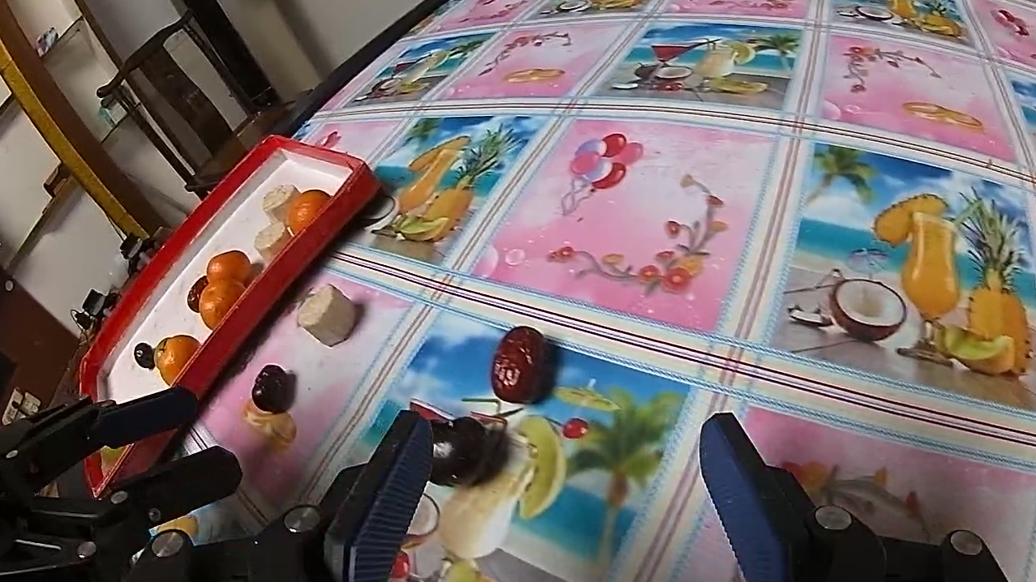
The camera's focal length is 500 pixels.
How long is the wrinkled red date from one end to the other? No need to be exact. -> 3 cm
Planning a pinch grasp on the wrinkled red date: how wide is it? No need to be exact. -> 2 cm
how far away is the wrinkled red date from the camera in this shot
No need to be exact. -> 19 cm
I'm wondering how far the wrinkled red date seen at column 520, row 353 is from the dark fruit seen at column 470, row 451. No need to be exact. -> 4 cm
